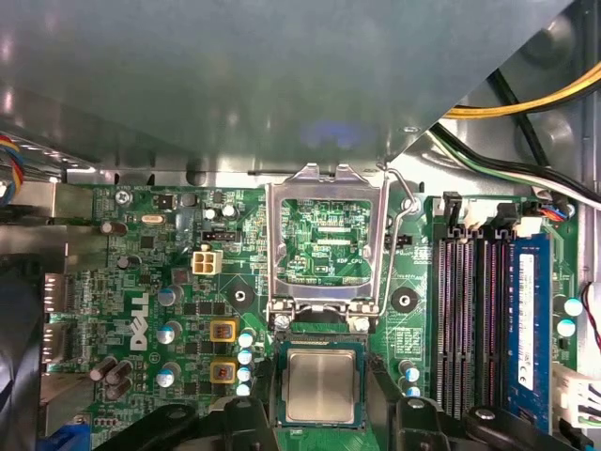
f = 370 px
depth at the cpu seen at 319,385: 162 mm
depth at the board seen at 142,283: 171 mm
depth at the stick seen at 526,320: 149 mm
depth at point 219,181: 177 mm
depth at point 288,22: 55 mm
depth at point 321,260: 171 mm
